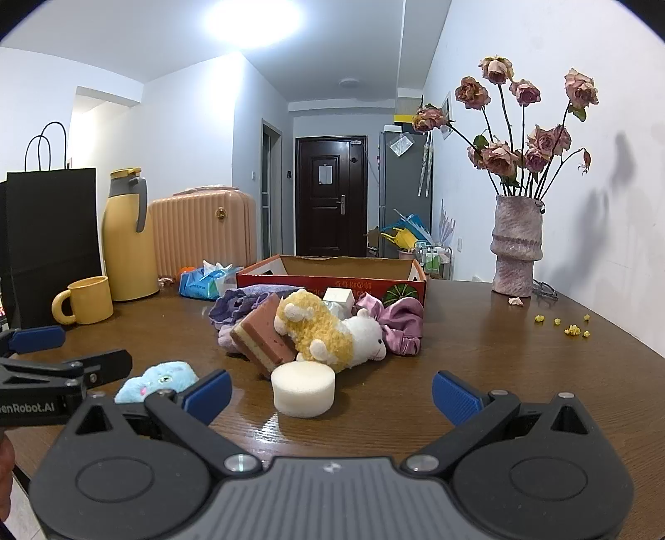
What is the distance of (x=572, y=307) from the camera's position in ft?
1.875

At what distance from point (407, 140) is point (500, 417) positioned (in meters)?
3.336

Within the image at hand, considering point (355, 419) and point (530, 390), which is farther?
point (530, 390)

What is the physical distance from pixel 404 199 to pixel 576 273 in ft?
8.529

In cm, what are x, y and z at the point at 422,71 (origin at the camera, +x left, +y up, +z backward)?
(-97.3, 249.3, -258.9)

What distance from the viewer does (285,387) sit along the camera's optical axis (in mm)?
264

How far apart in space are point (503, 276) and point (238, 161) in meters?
2.915

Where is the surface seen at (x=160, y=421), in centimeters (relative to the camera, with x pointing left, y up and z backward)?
(4.6, -3.3, -6.9)

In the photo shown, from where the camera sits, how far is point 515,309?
56.4 cm

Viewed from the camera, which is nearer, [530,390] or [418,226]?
[530,390]

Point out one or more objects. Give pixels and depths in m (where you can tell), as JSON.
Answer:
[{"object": "pink satin scrunchie", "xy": [397, 322], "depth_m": 0.394}, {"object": "white round sponge", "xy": [304, 389], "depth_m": 0.263}, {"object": "open red cardboard box", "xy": [333, 276]}]

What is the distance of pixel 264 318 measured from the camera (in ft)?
1.111

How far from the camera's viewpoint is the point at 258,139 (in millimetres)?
3278

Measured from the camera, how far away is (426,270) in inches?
85.14

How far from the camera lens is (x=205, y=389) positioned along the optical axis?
105 mm

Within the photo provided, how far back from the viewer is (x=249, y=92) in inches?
111.02

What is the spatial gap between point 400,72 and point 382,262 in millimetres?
3262

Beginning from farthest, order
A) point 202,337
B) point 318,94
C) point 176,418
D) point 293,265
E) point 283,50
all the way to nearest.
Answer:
point 318,94 → point 283,50 → point 293,265 → point 202,337 → point 176,418
